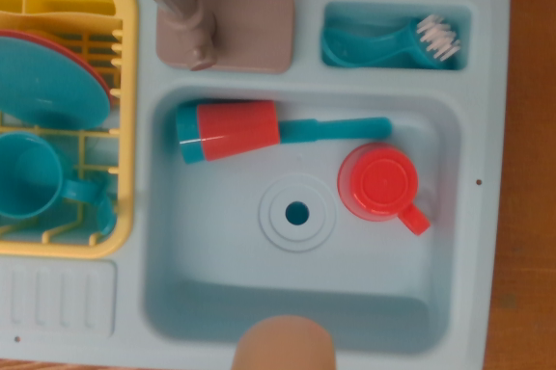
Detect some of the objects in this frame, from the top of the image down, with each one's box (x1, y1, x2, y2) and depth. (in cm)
1. teal scrub brush: [321, 14, 460, 69]; 38.2 cm
2. red cup: [197, 101, 280, 161]; 40.4 cm
3. red and teal toy utensil: [176, 101, 392, 164]; 40.1 cm
4. red cup: [338, 143, 431, 235]; 39.6 cm

